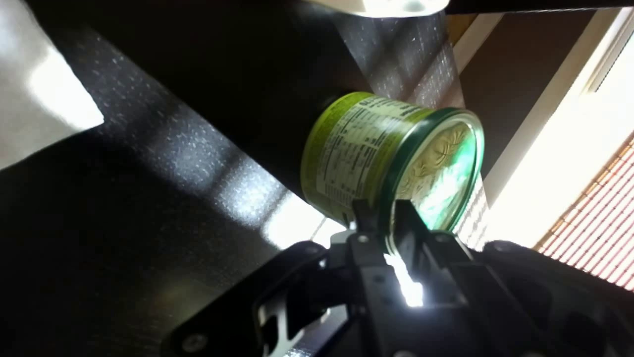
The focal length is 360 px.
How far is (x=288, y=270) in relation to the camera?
0.11m

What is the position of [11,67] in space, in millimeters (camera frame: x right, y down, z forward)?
(-97, -36, 115)

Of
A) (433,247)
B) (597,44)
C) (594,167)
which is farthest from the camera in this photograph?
(597,44)

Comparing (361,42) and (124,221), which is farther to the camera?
(361,42)

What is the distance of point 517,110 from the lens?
1.30 meters

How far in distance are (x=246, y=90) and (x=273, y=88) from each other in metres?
0.02

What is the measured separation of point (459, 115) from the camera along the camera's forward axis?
181 millimetres

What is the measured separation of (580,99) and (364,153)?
4.813 ft

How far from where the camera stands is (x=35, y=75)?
120 mm

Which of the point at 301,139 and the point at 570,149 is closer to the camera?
the point at 301,139

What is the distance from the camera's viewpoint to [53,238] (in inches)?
5.55

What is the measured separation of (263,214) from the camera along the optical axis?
21.2 centimetres

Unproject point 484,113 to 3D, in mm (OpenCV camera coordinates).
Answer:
(620, -254, 1367)

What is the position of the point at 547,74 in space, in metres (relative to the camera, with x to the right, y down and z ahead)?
(0.827, -0.386, 1.320)

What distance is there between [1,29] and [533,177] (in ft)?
4.34

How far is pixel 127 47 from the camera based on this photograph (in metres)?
0.14

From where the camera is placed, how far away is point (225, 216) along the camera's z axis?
0.19m

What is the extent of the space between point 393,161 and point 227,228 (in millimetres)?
96

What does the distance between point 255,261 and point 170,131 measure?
9.8 centimetres

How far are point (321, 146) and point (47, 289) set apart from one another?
0.458ft

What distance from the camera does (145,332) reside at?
186mm

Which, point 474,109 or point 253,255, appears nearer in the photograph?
point 253,255

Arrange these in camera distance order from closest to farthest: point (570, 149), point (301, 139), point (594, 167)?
point (301, 139) → point (594, 167) → point (570, 149)
